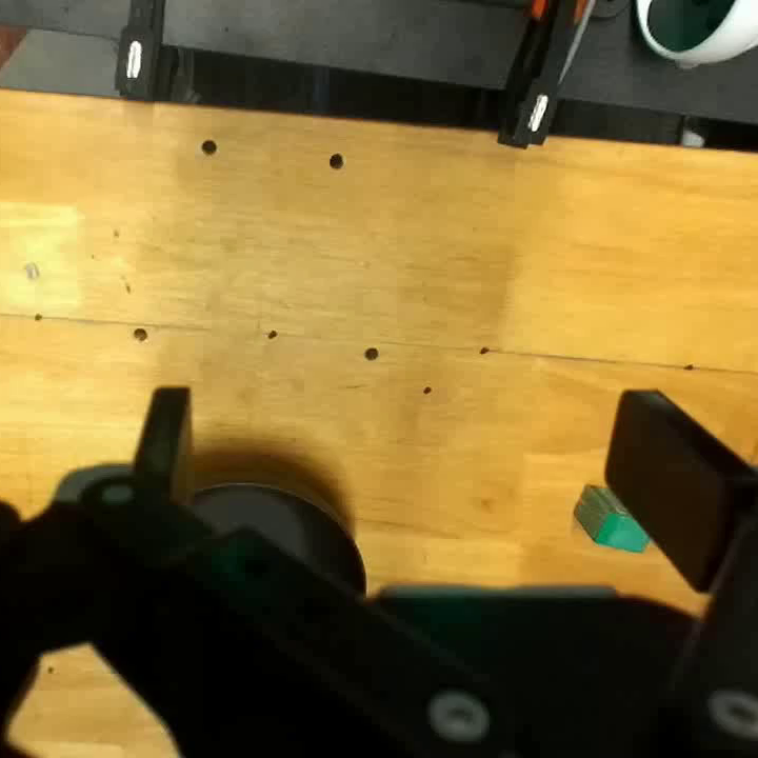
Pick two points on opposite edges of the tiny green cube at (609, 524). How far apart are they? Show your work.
Actual span ≈ 5.7 cm
Endpoints: (582, 492), (633, 552)
Span in the image = √((633 − 582)² + (552 − 492)²) = 79 px
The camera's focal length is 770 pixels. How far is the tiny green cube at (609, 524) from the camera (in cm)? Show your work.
Depth = focal length × actual span ÷ span in the image = 770 × 5.7 ÷ 79 = 55.6 cm
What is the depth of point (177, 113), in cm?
48.0
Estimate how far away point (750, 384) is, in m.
0.529
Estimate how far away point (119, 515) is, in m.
0.108
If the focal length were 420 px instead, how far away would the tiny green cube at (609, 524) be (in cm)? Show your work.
Depth = focal length × actual span ÷ span in the image = 420 × 5.7 ÷ 79 = 30.3 cm
